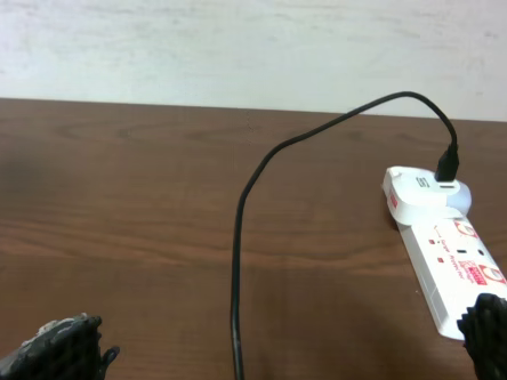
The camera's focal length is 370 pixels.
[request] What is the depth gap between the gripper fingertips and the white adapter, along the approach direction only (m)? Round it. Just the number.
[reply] 0.17
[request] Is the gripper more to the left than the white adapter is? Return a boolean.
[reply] true
